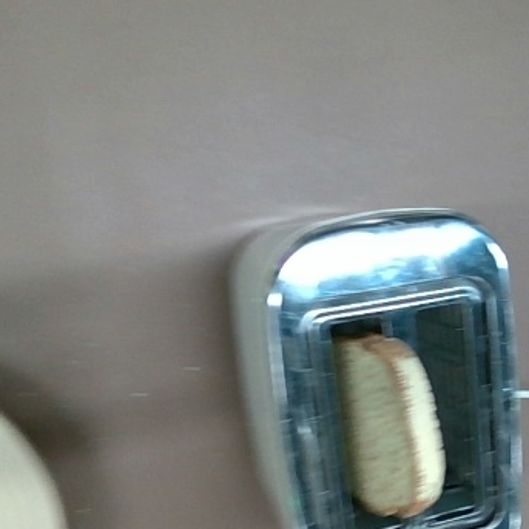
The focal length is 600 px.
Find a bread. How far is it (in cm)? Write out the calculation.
Pixel: (390, 427)
Edges: (381, 335), (401, 516)
Span in the image = √((401 - 381)² + (516 - 335)²) = 182 px
True span ≈ 10.5 cm
Distance from the camera = focal length × true span / span in the image = 600 × 10.5 / 182 = 34.6 cm
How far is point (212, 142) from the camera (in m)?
0.47
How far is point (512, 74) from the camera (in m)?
0.53
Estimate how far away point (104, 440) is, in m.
0.49
